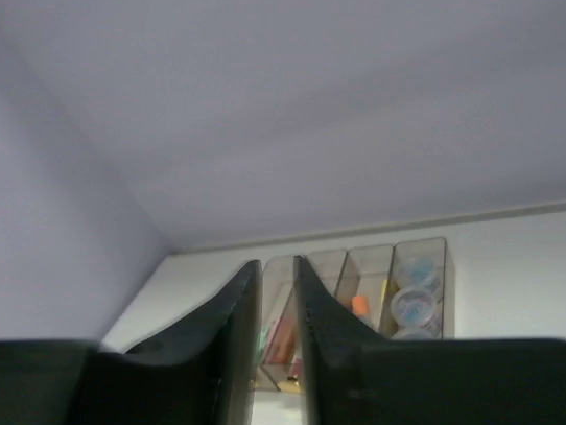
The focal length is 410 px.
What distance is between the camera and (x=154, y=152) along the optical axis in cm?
89.5

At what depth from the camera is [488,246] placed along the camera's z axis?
61.9 centimetres

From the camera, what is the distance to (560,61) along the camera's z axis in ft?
1.734

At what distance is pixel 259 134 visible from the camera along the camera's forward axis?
2.524 ft

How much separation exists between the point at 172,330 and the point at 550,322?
1.749ft

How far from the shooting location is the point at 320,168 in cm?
77.0

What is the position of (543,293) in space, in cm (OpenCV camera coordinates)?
(33.3, 10.4, 51.5)

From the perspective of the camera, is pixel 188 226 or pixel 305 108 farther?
pixel 188 226

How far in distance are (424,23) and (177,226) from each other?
718 millimetres

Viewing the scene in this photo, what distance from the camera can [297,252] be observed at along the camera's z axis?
0.847 meters

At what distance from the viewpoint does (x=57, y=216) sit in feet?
2.880

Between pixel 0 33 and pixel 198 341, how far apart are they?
3.297ft

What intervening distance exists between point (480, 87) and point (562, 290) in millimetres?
296

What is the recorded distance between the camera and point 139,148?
0.903 metres

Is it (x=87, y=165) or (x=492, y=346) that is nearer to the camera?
(x=492, y=346)

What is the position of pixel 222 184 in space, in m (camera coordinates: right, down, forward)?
(-0.128, -0.060, 0.883)

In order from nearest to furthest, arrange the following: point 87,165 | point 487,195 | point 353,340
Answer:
point 353,340 < point 487,195 < point 87,165

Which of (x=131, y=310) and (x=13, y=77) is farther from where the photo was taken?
(x=131, y=310)

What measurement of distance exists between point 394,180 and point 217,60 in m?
0.369

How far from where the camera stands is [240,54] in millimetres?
681

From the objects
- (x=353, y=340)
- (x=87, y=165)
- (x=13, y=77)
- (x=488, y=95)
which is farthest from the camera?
(x=87, y=165)

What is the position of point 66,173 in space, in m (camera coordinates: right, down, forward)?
(-0.474, -0.084, 0.907)

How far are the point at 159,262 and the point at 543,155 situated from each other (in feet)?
2.910
